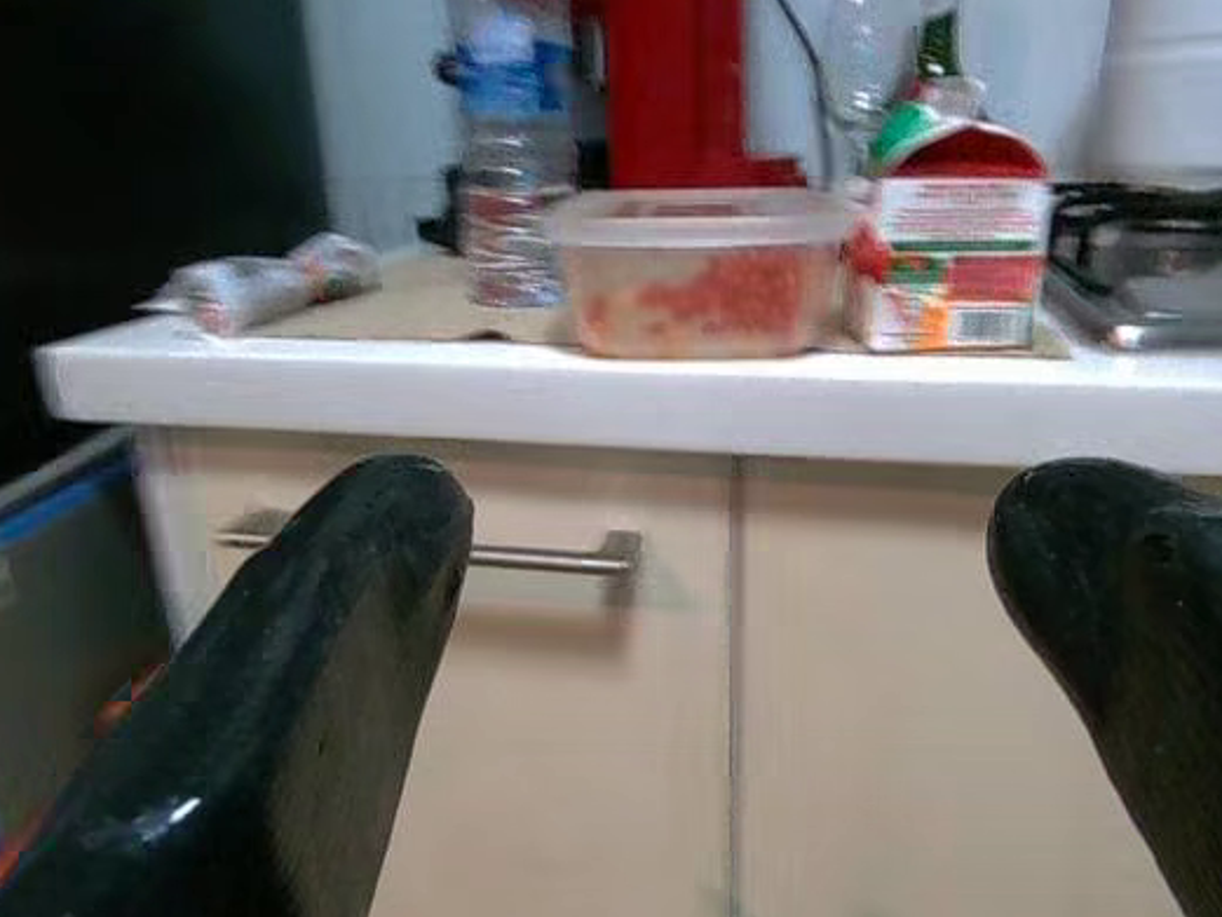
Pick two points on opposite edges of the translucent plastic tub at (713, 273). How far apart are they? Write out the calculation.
Real size ≈ 11.7 cm
Opposite edges: (564, 276), (836, 271)
Size in pixels = sqrt((836 - 564)^2 + (276 - 271)^2) = 272 px
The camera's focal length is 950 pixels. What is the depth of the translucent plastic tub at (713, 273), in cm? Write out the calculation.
Distance from the camera = focal length * real size / size in pixels = 950 * 11.7 / 272 = 40.9 cm
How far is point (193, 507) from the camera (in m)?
0.497
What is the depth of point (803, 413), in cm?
39.9
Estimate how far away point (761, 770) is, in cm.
46.9
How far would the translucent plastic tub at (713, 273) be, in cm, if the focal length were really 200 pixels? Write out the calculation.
Distance from the camera = focal length * real size / size in pixels = 200 * 11.7 / 272 = 8.6 cm
